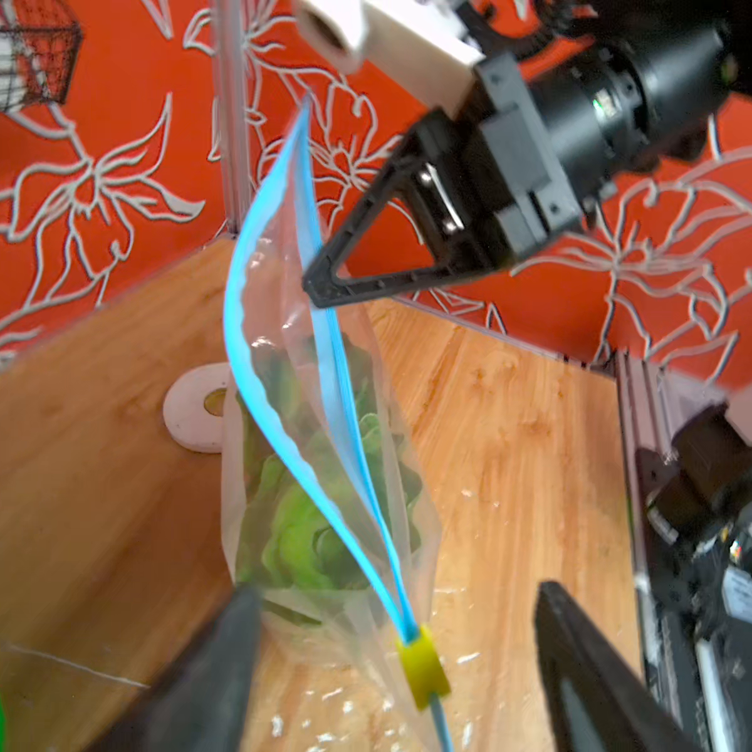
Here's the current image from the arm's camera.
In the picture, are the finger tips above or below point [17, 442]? Below
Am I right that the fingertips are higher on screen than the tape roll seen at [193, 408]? No
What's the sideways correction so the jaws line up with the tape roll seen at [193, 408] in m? 0.228 metres to the left
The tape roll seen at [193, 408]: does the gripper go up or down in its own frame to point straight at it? Down
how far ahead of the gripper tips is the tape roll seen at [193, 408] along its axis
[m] About 0.335 metres
